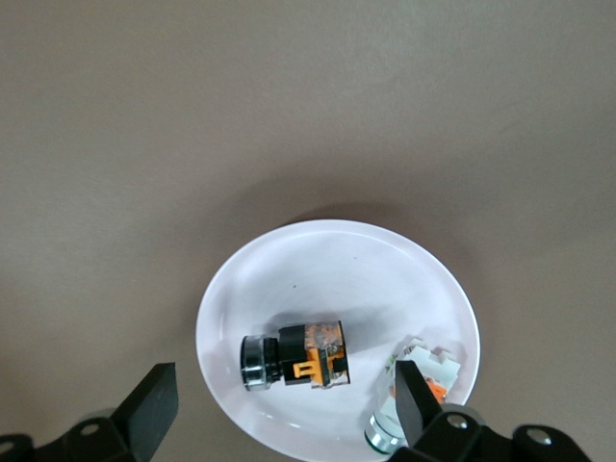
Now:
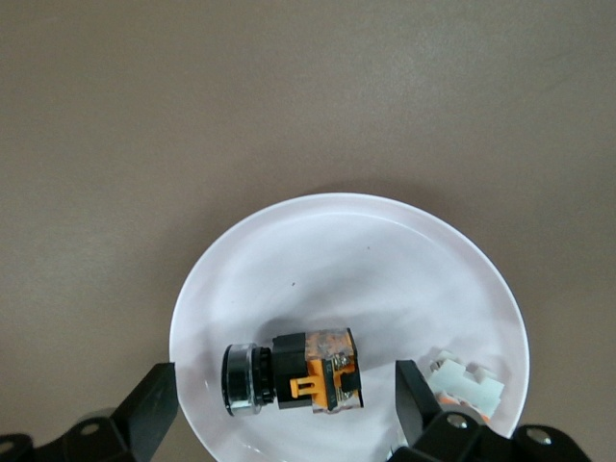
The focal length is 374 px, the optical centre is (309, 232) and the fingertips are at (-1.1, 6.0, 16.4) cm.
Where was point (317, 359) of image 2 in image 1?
[314, 348]
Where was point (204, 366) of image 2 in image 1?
[224, 350]
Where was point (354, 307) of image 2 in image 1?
[344, 304]
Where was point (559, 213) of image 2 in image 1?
[508, 230]
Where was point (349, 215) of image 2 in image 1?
[341, 233]
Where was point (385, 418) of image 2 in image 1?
[369, 389]
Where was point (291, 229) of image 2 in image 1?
[293, 244]
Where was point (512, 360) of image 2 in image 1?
[468, 345]
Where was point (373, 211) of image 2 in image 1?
[361, 231]
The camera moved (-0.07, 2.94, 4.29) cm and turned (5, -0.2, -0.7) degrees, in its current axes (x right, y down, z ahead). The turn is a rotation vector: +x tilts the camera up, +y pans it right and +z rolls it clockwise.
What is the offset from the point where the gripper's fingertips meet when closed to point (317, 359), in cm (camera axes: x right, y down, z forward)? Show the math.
Same point in image 1: (314, 348)
Lens distortion: small
With the camera's turn undone = (314, 348) rotated by (-5, 0.2, 0.7) degrees = (314, 385)
Parallax in y = 385 - 359 = 26 px
Pixels from centre = 385 - 232 = 153 px
Depth = (focal length * move down - pixels from centre * move ahead) / parallax = (374 * 2.94 - 153 * 4.29) / 26 = (1099.56 - 656.37) / 26 = 443.19 / 26 = 17.0 cm
Right of the camera = (x - centre x) * depth / focal length = (317 - 309) * 17.0 / 374 = 0.4 cm
Down from the camera = (y - centre y) * depth / focal length = (359 - 232) * 17.0 / 374 = 5.8 cm
Offset = (right, down, depth) - fingertips = (0.4, 5.8, 17.0) - (-1.1, 6.0, 16.4) = (1.5, -0.2, 0.6) cm
If I closed now, would that point be between the fingertips? maybe
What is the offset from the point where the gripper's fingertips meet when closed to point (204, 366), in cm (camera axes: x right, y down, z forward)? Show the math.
Same point in image 1: (224, 350)
Lens distortion: small
With the camera's turn undone = (224, 350) rotated by (-5, 0.2, 0.7) degrees = (221, 386)
Parallax in y = 386 - 366 = 20 px
Pixels from centre = 386 - 232 = 154 px
Depth = (focal length * move down - pixels from centre * move ahead) / parallax = (374 * 2.94 - 154 * 4.29) / 20 = (1099.56 - 660.66) / 20 = 438.9 / 20 = 21.9 cm
Right of the camera = (x - centre x) * depth / focal length = (204 - 309) * 21.9 / 374 = -6.1 cm
Down from the camera = (y - centre y) * depth / focal length = (366 - 232) * 21.9 / 374 = 7.8 cm
Offset = (right, down, depth) - fingertips = (-6.1, 7.8, 21.9) - (-1.1, 6.0, 16.4) = (-5.0, 1.8, 5.5) cm
If I closed now, would that point be between the fingertips? no
